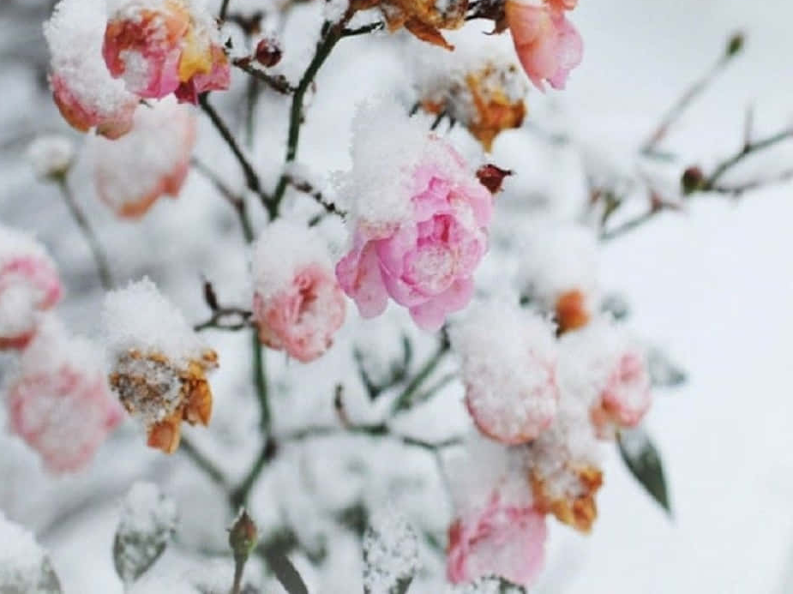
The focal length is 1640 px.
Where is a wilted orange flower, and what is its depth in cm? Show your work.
Location: (164, 393)
Edges: (116, 369), (210, 416)
Apparent size = sqrt((210 - 116)^2 + (416 - 369)^2) = 105 px
True size ≈ 3.0 cm
Distance from the camera = focal length * true size / apparent size = 1640 * 3.0 / 105 = 46.9 cm
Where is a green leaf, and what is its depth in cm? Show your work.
Location: (645, 464)
Edges: (626, 430), (669, 513)
Apparent size = sqrt((669 - 626)^2 + (513 - 430)^2) = 93 px
True size ≈ 3.3 cm
Distance from the camera = focal length * true size / apparent size = 1640 * 3.3 / 93 = 58.2 cm
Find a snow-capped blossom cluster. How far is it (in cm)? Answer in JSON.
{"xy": [133, 27], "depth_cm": 43.7}
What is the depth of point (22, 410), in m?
0.562
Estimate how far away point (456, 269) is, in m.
0.447
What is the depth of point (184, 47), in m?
0.440
